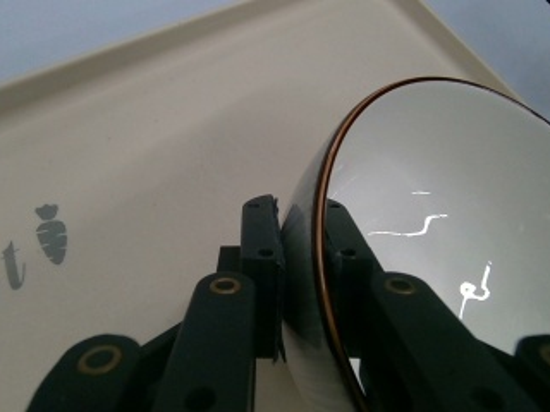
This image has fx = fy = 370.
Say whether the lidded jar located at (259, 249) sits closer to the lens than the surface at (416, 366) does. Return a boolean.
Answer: I don't see a lidded jar.
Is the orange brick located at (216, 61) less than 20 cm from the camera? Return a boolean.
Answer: This photo doesn't show any orange brick.
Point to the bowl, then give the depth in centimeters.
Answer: (480, 241), 13.5 cm
